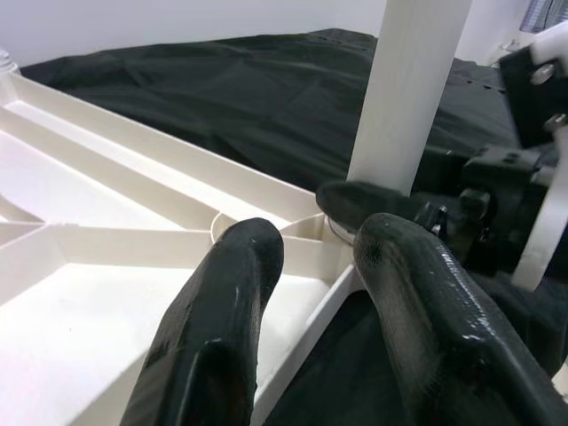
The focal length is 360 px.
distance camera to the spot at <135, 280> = 19 cm.
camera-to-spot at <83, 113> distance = 29 cm.
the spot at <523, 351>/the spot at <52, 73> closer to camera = The spot at <523, 351>.
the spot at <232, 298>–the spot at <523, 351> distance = 5 cm.
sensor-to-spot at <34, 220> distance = 21 cm.
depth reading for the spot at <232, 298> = 6 cm.
